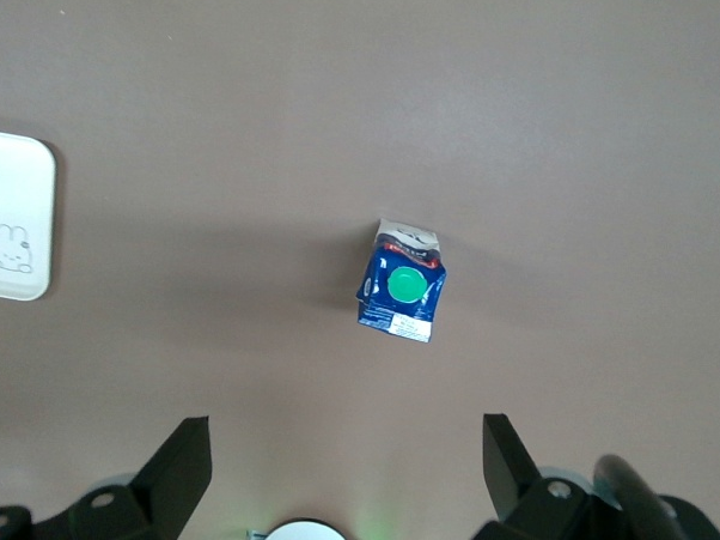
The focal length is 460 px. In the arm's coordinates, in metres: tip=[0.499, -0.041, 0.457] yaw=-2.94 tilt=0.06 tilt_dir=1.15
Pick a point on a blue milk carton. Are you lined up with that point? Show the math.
Blue milk carton: at (404, 277)
Where the gripper would land: (372, 272)
Gap right in the image: about 0.029 m
Gap up in the image: about -0.004 m
Image right, in the arm's axes = (cos(yaw), sin(yaw)) = (cos(-2.94), sin(-2.94)) = (-0.980, -0.200)
Image up, in the arm's axes = (-sin(yaw), cos(yaw)) = (0.200, -0.980)
Move = gap right * image right + gap up * image up = 0.029 * (-0.980, -0.200) + (-0.004) * (0.200, -0.980) = (-0.029, -0.002) m
New position = tip + move = (0.499, -0.041) + (-0.029, -0.002) = (0.470, -0.043) m
Length of the move = sqrt((-0.029)^2 + (-0.002)^2) = 0.029 m
Lined up (within 0.02 m)? 0.029 >= 0.02, so no
